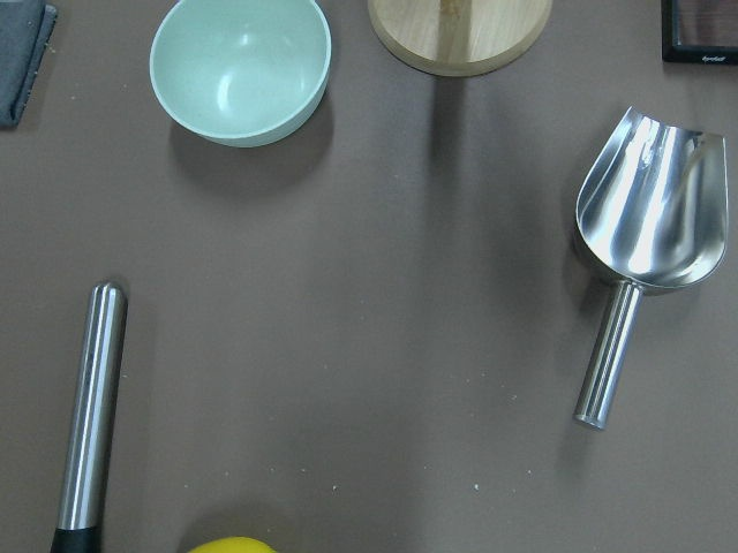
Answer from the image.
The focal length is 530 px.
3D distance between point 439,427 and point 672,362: 166 mm
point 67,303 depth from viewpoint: 416 mm
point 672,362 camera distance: 365 mm
